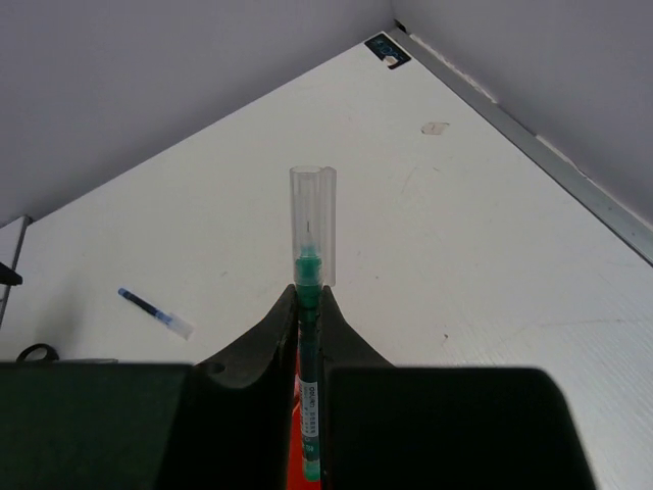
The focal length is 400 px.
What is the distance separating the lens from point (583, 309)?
31.1 cm

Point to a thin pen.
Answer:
(311,218)

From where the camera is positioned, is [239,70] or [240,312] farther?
[239,70]

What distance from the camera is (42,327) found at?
20.77 inches

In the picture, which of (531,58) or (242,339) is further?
(531,58)

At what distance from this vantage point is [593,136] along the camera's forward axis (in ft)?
1.134

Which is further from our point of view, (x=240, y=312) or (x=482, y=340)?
(x=240, y=312)

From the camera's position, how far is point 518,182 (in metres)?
0.398

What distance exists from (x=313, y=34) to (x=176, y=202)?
14.00 inches

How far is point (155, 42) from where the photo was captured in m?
0.594

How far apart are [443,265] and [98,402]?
0.367 meters

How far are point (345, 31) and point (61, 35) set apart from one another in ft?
1.389

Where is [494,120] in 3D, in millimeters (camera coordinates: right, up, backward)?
(193, 150, -457)

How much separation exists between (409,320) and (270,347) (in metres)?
0.284

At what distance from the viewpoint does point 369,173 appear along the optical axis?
47.7cm

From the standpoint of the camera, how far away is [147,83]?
0.630m

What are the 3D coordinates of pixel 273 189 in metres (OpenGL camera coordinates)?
(-0.069, 0.080, -0.521)

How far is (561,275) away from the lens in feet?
1.090
